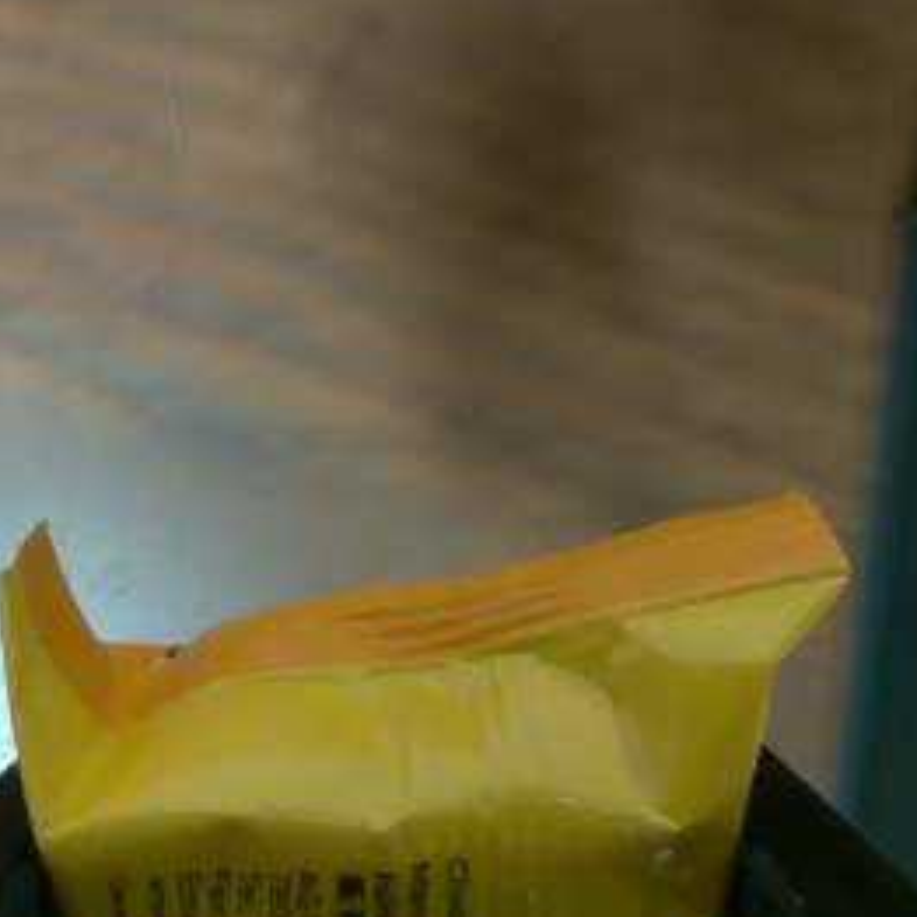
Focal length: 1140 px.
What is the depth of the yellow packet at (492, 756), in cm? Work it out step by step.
Real span ≈ 4.8 cm
Endpoints: (27, 778), (757, 744)
Span in the image = sqrt((757 - 27)^2 + (778 - 744)^2) = 731 px
Depth = focal length * real span / span in the image = 1140 * 4.8 / 731 = 7.5 cm
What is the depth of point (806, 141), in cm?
21.8
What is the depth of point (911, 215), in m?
0.217
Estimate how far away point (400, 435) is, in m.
0.213
